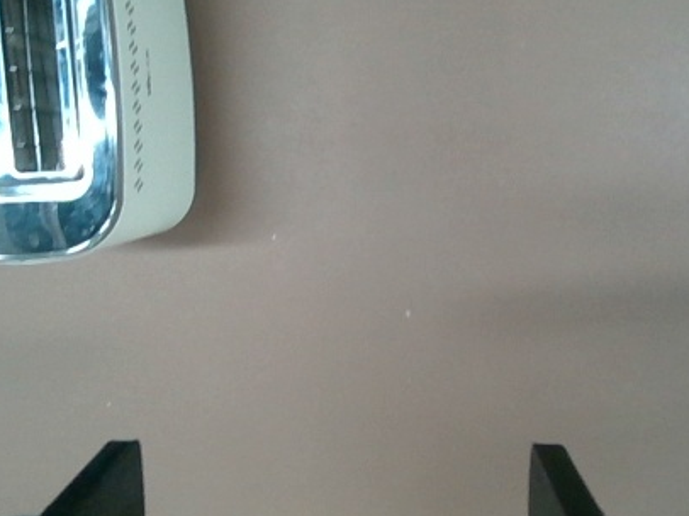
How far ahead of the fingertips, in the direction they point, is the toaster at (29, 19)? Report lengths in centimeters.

29 centimeters

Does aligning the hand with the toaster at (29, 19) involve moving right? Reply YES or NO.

NO

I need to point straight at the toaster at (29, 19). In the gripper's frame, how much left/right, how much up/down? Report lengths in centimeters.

left by 22 centimeters, up by 18 centimeters

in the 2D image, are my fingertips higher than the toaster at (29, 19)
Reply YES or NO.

NO

